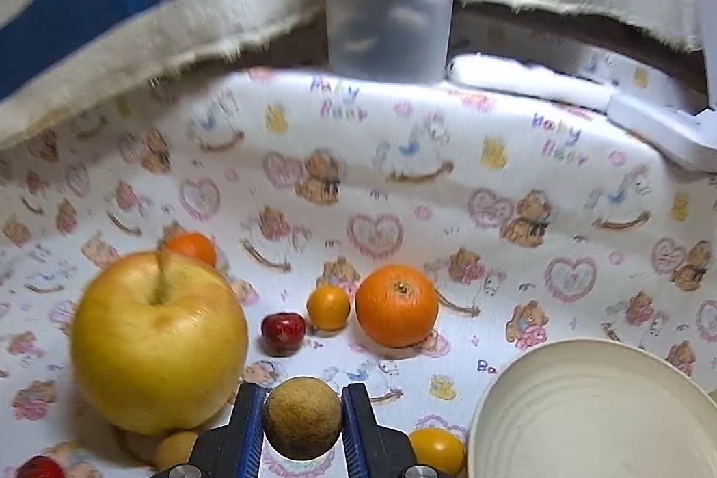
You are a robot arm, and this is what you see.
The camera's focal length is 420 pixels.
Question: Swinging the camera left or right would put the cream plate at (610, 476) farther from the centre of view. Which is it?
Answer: left

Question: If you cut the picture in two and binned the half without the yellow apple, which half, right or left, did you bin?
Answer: right

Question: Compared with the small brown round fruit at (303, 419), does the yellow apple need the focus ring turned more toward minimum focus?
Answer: no

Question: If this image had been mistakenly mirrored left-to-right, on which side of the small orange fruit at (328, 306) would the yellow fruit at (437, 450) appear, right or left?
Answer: left

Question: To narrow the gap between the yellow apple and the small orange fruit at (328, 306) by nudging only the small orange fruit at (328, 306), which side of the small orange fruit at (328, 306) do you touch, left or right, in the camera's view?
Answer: right

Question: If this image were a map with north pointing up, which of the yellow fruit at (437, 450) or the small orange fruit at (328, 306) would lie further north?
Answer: the small orange fruit

